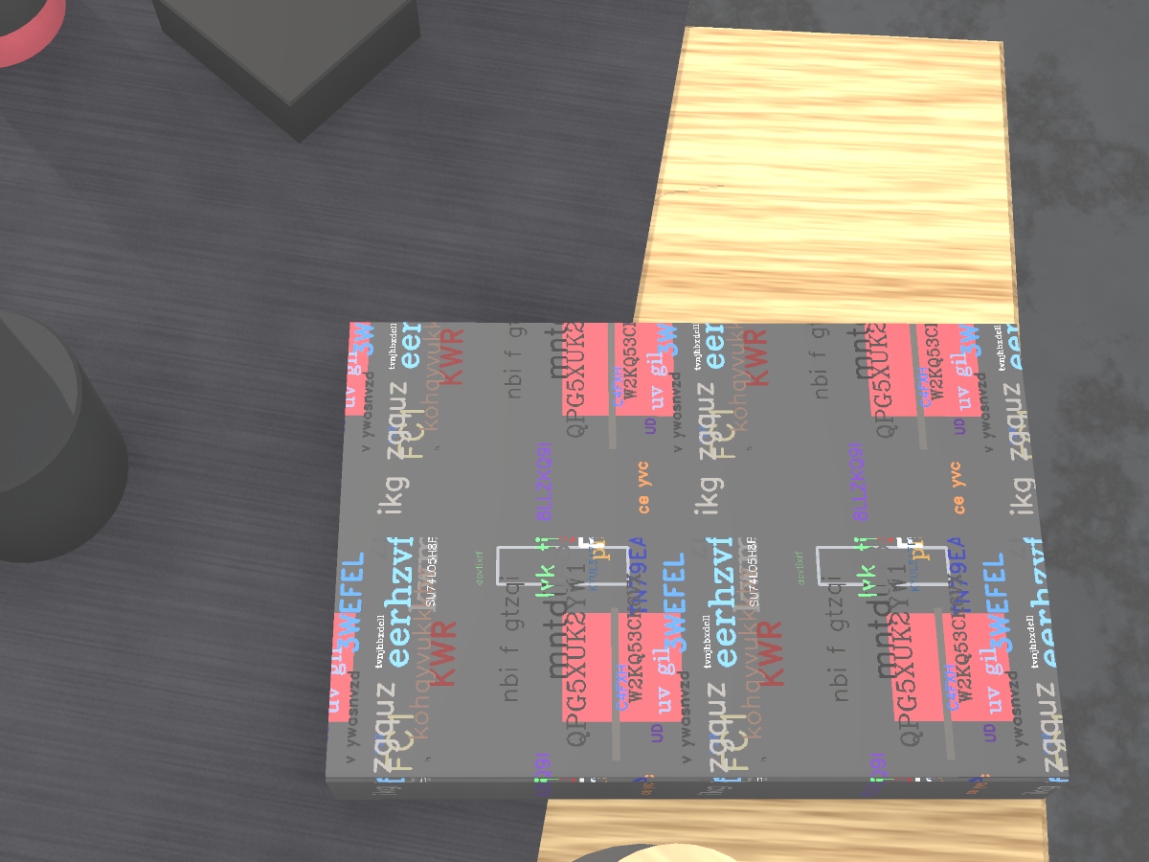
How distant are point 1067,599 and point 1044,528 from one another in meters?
0.056

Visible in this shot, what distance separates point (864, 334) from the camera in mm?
490

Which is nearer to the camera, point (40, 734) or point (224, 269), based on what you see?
point (40, 734)

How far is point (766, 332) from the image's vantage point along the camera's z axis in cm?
49.0

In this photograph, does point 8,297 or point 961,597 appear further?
point 8,297

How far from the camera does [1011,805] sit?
0.464m

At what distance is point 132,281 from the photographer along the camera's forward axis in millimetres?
523

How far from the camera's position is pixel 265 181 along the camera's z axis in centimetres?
53.7

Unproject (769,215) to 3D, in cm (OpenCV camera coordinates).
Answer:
(6.2, -6.8, 53.6)

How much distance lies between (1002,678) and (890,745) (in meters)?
0.036

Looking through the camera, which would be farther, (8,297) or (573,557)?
(8,297)

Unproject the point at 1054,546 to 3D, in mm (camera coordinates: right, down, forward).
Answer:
(357, 86, 1263)

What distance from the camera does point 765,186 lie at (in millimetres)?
540

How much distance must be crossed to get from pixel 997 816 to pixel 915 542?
7.8 centimetres

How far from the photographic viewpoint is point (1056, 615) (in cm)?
124.3

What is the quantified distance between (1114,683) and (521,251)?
83.9 centimetres

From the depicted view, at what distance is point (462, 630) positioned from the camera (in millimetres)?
455

